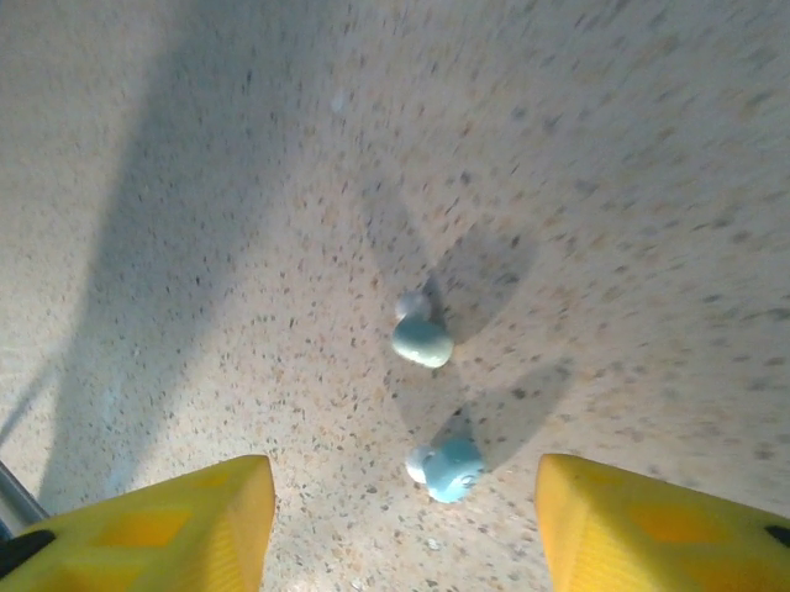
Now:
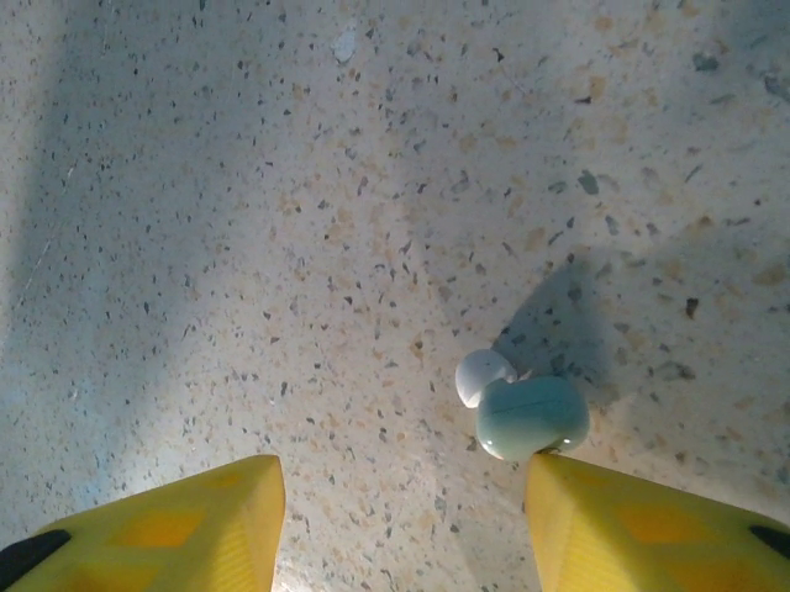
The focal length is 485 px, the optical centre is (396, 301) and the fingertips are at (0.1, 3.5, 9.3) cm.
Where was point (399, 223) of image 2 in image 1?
[365, 208]
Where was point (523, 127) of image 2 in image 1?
[433, 148]
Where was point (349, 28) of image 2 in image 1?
[340, 93]
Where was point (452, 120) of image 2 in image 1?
[395, 147]
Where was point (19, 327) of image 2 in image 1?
[94, 308]
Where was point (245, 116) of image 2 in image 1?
[273, 148]
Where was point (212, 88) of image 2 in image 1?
[253, 130]
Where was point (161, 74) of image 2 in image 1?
[218, 122]
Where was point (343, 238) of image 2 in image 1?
[332, 221]
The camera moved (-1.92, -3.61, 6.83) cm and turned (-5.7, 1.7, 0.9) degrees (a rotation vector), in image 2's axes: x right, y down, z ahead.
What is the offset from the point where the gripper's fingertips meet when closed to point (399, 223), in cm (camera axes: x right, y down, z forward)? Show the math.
Same point in image 1: (365, 208)
Lens distortion: small
Corrected for the turn = (365, 208) rotated by (5.7, -1.7, -0.9) degrees = (348, 157)
Shift in y = 157 - 223 = -66 px
Pixels from centre = 157 - 301 = -144 px
Depth = (focal length × move down - pixels from centre × move ahead) / shift = (485 × (-3.61) - (-144) × 6.83) / (-66) = (-1750.85 - (-983.52)) / (-66) = -767.33 / (-66) = 11.6 cm
Right of the camera = (x - centre x) × depth / focal length = (399 - 396) × 11.6 / 485 = 0.1 cm
Down from the camera = (y - centre y) × depth / focal length = (223 - 301) × 11.6 / 485 = -1.9 cm
From the fingertips = (right, down, depth) - fingertips = (0.1, -1.9, 11.6) - (0.1, 3.5, 9.3) = (0.0, -5.4, 2.3) cm
Between the fingers? no
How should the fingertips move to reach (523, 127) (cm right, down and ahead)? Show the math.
Same point in image 1: (433, 148)
Lens distortion: small
Corrected for the turn = (433, 148) rotated by (5.7, -1.7, -0.9) degrees = (417, 93)
Shift in x = 417 - 523 = -106 px
Pixels from centre = 417 - 396 = 21 px
Depth = (focal length × move right - pixels from centre × move ahead) / shift = (485 × (-1.92) - 21 × 6.83) / (-106) = (-931.2 - 143.43) / (-106) = -1074.63 / (-106) = 10.1 cm
Right of the camera = (x - centre x) × depth / focal length = (523 - 396) × 10.1 / 485 = 2.6 cm
Down from the camera = (y - centre y) × depth / focal length = (127 - 301) × 10.1 / 485 = -3.6 cm
From the fingertips = (right, down, depth) - fingertips = (2.6, -3.6, 10.1) - (0.1, 3.5, 9.3) = (2.5, -7.1, 0.8) cm
Between the fingers? no
